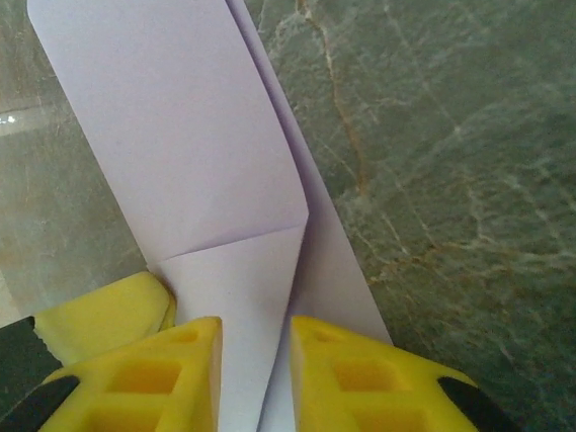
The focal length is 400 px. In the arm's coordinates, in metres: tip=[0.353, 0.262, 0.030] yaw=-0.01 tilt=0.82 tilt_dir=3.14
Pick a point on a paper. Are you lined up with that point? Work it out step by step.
Paper: at (178, 102)
Spot straight below the gripper: (285, 314)
Error right in the image ≈ -0.040 m
Error up in the image ≈ 0.046 m
Image right, in the arm's axes = (cos(yaw), sin(yaw)) = (cos(-0.01), sin(-0.01)) = (1.000, -0.010)
Image up, in the arm's axes = (-sin(yaw), cos(yaw)) = (0.010, 1.000)
Move = error right × image right + error up × image up = -0.040 × (1.000, -0.010) + 0.046 × (0.010, 1.000) = (-0.040, 0.046) m
New position = tip + move = (0.353, 0.262) + (-0.040, 0.046) = (0.313, 0.308) m
Length of the move = √((-0.040)² + 0.046²) = 0.061 m
Lined up (within 0.02 m)? 0.061 ≥ 0.02, so no
